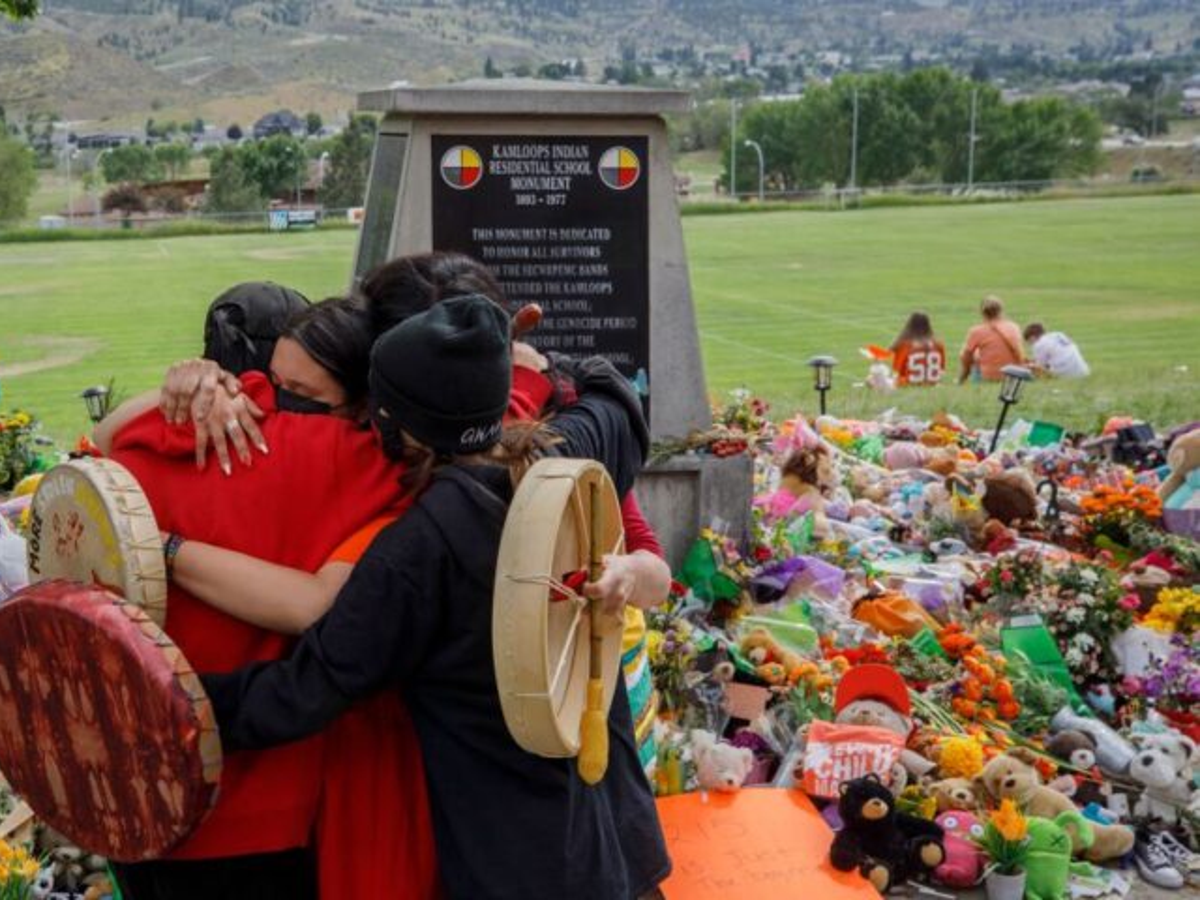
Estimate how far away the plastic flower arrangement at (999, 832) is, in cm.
468.4
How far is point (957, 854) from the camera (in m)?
4.773
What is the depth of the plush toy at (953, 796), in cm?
505.5
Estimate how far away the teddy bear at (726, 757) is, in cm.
495.3
